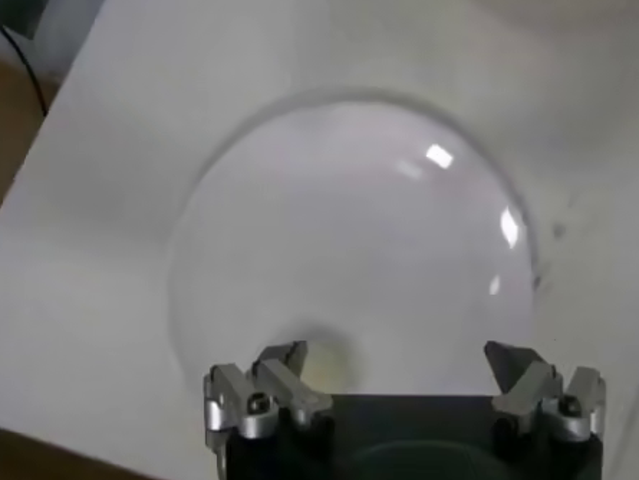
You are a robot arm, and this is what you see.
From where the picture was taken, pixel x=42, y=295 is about 40.1 cm away.
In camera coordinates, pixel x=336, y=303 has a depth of 41.7 cm.
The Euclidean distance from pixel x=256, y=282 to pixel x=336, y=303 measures 7.1 cm.
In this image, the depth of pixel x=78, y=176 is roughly 40.3 cm.
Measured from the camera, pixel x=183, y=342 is 40.7 cm away.
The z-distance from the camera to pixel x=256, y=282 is 41.2 cm.
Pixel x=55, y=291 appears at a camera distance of 40.1 cm.
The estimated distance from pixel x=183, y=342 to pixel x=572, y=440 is 33.0 cm.
